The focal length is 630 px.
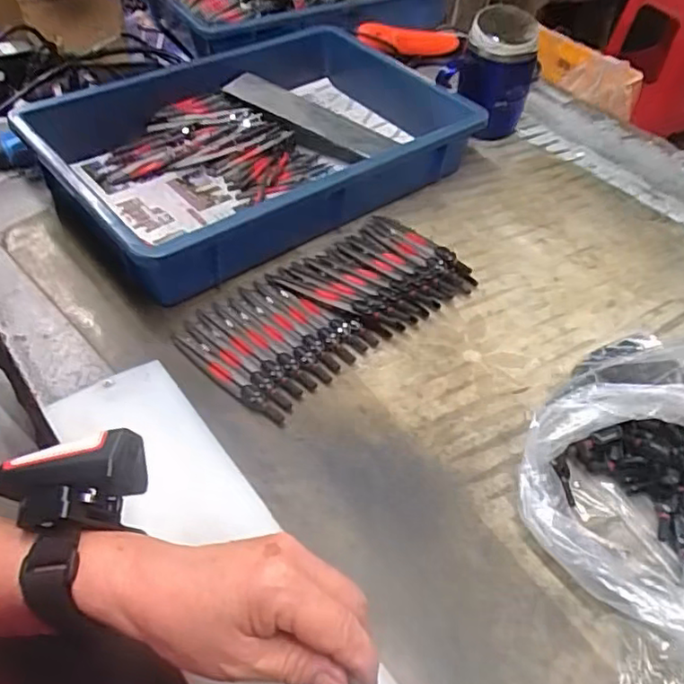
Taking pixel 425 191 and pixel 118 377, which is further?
pixel 425 191

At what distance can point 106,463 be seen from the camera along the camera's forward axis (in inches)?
12.12

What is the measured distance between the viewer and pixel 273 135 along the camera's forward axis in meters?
0.713

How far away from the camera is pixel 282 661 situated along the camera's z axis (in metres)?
0.279

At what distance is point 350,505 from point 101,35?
0.759 m

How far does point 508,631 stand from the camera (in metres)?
0.396

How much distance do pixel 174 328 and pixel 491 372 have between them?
27.7 centimetres

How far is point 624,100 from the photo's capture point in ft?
3.854

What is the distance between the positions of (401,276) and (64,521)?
0.370 m

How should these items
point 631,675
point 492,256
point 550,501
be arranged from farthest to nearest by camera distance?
point 492,256 → point 550,501 → point 631,675

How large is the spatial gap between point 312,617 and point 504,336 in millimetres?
363

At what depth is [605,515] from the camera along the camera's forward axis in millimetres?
452

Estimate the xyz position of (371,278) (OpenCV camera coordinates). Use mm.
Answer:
(27, -59, 582)

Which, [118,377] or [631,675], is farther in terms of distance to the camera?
[118,377]

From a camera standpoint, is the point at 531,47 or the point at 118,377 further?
the point at 531,47

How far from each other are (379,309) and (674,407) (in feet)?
0.800

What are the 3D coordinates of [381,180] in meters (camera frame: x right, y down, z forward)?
(0.040, -0.164, 0.636)

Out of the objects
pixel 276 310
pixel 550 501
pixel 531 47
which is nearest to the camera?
pixel 550 501

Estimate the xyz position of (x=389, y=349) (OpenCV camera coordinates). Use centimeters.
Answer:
(4.2, 0.7, 55.1)

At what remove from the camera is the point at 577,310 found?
0.597m

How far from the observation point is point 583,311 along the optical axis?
0.598 meters

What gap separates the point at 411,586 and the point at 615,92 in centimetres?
108.1

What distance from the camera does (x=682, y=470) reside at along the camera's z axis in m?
0.456
